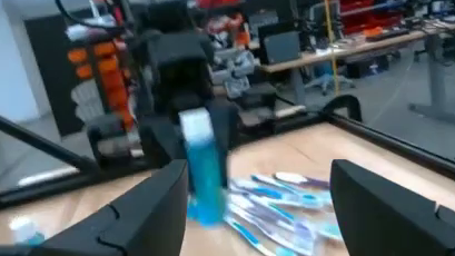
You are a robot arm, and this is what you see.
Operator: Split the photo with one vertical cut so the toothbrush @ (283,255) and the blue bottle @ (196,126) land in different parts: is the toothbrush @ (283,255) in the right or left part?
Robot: Right
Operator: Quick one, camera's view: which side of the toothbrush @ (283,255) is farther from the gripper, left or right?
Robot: Right
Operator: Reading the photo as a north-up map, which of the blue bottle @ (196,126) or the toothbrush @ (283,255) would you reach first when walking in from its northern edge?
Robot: The blue bottle
